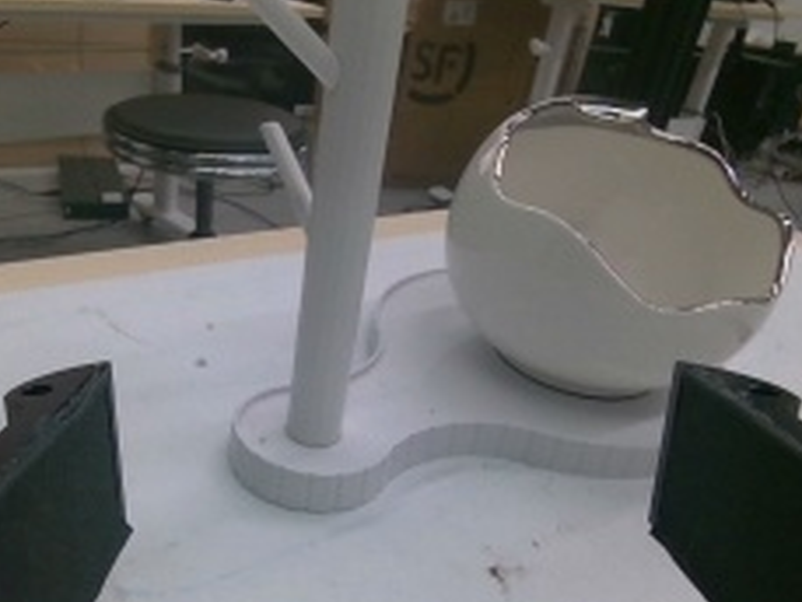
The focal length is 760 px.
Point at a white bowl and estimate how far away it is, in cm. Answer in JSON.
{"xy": [649, 267], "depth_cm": 35.9}
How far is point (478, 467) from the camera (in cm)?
29.4
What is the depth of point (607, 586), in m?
0.248
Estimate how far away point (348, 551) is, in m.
0.247
